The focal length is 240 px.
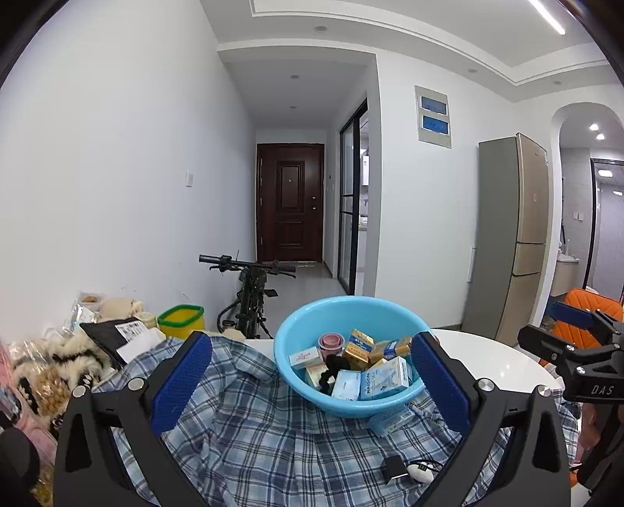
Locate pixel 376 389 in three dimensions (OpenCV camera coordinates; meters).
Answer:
(0.110, 0.212, 0.352)

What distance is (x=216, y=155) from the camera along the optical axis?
1717mm

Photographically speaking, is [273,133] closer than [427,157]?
No

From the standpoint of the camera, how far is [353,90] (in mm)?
2083

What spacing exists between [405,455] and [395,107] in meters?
1.966

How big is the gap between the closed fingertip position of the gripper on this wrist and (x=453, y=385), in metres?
0.082

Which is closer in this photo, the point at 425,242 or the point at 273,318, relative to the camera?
the point at 425,242

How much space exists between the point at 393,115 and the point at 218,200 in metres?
1.587

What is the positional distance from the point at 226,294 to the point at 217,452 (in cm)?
208.3

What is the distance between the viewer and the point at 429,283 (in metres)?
1.832

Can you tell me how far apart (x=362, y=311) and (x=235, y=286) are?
2272 mm

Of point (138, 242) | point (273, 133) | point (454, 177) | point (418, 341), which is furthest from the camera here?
point (273, 133)

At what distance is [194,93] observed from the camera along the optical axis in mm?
1082

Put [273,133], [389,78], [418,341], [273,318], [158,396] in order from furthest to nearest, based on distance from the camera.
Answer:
[273,133] → [273,318] → [389,78] → [418,341] → [158,396]

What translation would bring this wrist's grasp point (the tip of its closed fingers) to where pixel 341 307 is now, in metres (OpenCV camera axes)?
(0.070, 0.069, 0.418)

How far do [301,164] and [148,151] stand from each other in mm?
3602

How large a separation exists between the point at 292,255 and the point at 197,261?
3056 mm

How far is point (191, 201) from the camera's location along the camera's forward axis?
1.324m

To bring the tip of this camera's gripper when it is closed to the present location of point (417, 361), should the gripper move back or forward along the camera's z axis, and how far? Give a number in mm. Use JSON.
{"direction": "back", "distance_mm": 32}

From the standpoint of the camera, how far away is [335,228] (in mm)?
3578

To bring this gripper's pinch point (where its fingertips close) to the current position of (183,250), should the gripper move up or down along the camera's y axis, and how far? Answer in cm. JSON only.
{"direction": "up", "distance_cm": 10.5}

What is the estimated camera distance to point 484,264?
1650 mm

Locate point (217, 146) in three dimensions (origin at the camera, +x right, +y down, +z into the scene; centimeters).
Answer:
(-78.8, -97.8, 171.8)

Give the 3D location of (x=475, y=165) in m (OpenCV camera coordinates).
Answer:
(1.429, -0.850, 1.596)

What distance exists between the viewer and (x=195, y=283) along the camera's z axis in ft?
4.658

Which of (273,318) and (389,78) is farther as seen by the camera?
(273,318)

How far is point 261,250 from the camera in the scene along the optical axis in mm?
4414
